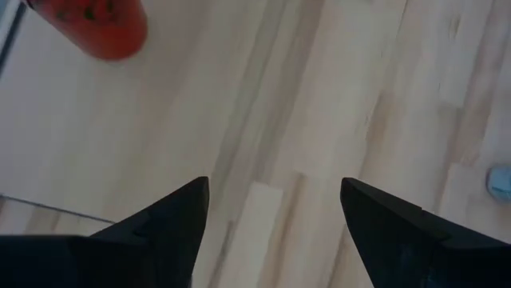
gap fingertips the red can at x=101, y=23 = 16.2 cm
